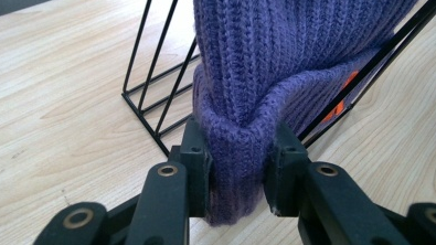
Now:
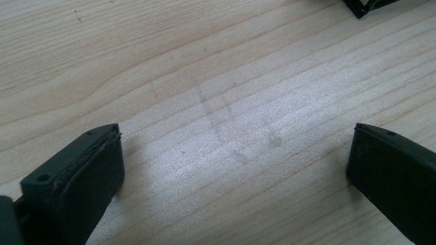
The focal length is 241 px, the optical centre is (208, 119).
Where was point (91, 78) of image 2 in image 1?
out of view
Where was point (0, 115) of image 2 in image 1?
out of view
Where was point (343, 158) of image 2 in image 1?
out of view
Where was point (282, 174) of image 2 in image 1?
out of view
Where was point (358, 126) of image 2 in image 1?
on the gripper
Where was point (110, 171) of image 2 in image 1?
on the gripper
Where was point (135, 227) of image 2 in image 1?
out of view
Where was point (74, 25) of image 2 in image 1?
out of view
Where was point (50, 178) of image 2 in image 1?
on the gripper
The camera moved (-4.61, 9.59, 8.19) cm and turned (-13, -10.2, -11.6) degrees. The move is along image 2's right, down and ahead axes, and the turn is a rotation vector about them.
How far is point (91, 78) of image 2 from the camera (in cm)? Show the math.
Same point in image 1: out of view, so can't triangulate
Estimated depth ≈ 11.5 cm
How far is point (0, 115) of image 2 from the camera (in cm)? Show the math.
Same point in image 1: out of view, so can't triangulate
Estimated depth ≈ 11.1 cm
